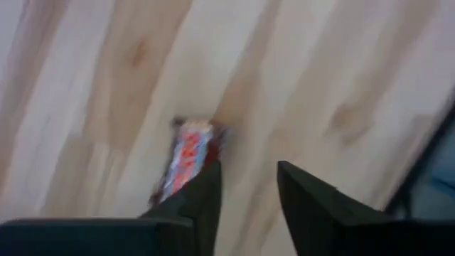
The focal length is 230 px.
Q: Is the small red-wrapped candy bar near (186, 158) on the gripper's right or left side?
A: left
